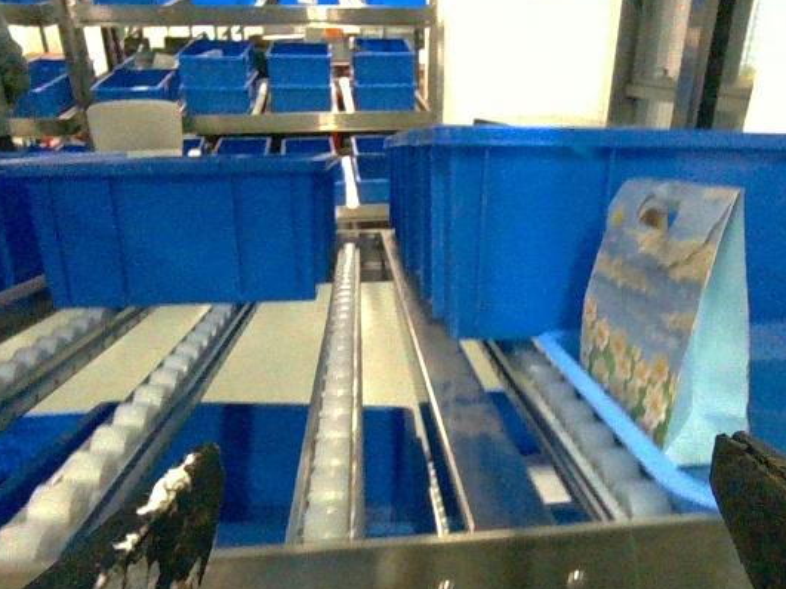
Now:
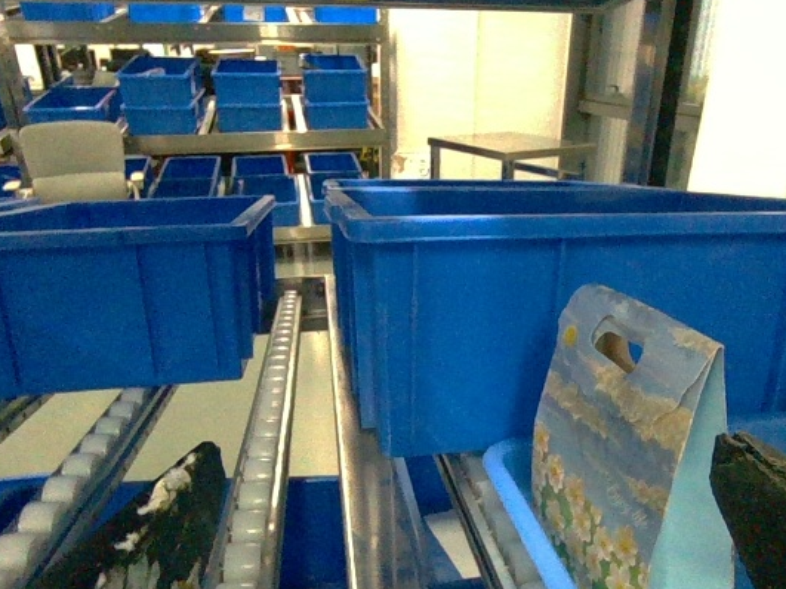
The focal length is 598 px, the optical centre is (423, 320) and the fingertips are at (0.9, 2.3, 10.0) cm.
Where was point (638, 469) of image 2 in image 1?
[671, 305]
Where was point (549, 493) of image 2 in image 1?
[596, 353]
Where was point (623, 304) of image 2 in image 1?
[664, 184]
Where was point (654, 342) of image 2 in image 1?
[688, 203]
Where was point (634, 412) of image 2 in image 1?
[670, 258]
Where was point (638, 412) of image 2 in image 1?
[673, 256]
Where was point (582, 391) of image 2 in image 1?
[627, 259]
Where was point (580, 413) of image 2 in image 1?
[625, 278]
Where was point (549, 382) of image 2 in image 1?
[598, 263]
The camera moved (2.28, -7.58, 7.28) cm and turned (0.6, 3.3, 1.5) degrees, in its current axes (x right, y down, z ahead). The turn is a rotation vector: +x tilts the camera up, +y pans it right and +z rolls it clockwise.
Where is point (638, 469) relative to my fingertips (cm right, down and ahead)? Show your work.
Same point in image 1: (671, 305)
Lens distortion: small
With the camera's turn undone = (671, 305) rotated by (-0.6, -3.3, -1.5) degrees = (631, 306)
Shift in y = 306 − 469 = -163 px
Pixels from centre = 306 − 320 = -14 px
Depth = (focal length × move down − pixels from centre × move ahead) / shift = (598 × (-7.58) − (-14) × 7.28) / (-163) = (-4532.84 − (-101.92)) / (-163) = -4430.92 / (-163) = 27.2 cm
Right of the camera ≈ 9.9 cm
Down from the camera ≈ 6.9 cm
Offset = (right, down, depth) − fingertips = (9.9, 6.9, 27.2) − (0.9, 2.3, 10.0) = (9.0, 4.6, 17.2) cm
Would closing now pinch that exact spot? no
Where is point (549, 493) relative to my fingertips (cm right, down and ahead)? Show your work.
Same point in image 1: (596, 353)
Lens distortion: small
With the camera's turn undone = (596, 353) rotated by (-0.6, -3.3, -1.5) degrees = (560, 355)
Shift in y = 355 − 493 = -138 px
Pixels from centre = 355 − 320 = 35 px
Depth = (focal length × move down − pixels from centre × move ahead) / shift = (598 × (-7.58) − 35 × 7.28) / (-138) = (-4532.84 − 254.8) / (-138) = -4787.64 / (-138) = 34.7 cm
Right of the camera = (x − centre x) × depth / focal length = (549 − 423) × 34.7 / 598 = 7.3 cm
Down from the camera = (y − centre y) × depth / focal length = (493 − 320) × 34.7 / 598 = 10.0 cm
Offset = (right, down, depth) − fingertips = (7.3, 10.0, 34.7) − (0.9, 2.3, 10.0) = (6.4, 7.7, 24.7) cm
Would closing now pinch that exact spot? no
